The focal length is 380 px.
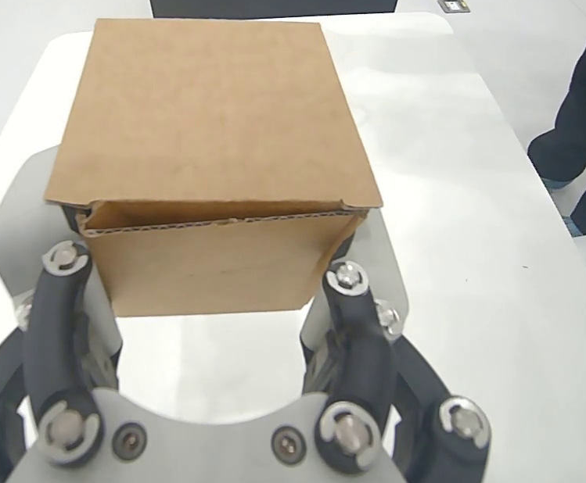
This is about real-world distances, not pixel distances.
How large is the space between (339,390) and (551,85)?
1.86 m

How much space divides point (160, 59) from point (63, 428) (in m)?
0.10

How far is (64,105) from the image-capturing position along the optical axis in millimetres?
417

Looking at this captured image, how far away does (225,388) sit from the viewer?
11.39 inches

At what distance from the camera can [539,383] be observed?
31.2 centimetres

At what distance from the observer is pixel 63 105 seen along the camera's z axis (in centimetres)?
41.5

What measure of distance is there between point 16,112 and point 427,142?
1.641 ft

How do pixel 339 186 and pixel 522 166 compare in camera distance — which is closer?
pixel 339 186

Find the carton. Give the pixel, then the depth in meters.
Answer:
(203,116), 0.100 meters

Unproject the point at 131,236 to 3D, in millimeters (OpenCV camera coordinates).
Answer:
(-40, -1, 89)

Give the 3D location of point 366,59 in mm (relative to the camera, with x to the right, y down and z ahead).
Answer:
(98, -235, 485)

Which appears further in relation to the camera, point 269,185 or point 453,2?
point 453,2

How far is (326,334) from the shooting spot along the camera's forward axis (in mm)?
97

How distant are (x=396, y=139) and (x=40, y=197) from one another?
0.39 m

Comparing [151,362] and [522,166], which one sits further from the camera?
[522,166]

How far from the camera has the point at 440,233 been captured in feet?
1.21

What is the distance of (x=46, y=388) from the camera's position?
64mm

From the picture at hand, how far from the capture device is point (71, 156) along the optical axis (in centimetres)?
8.5
